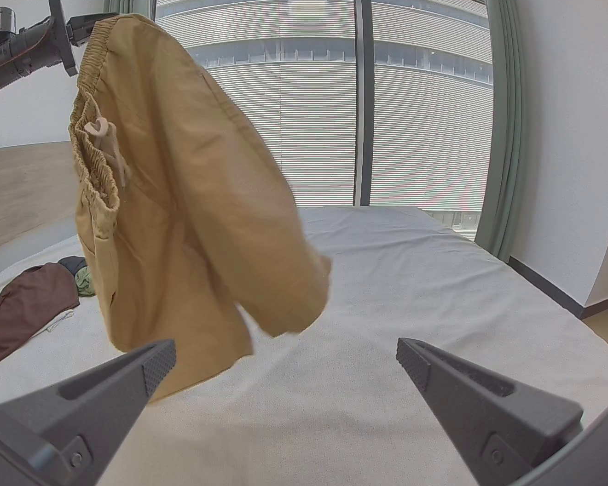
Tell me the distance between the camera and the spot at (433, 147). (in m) 1.38 m
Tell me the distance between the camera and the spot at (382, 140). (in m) 1.36 m
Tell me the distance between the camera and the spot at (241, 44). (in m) 1.17 m
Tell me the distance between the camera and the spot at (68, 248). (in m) 0.73 m
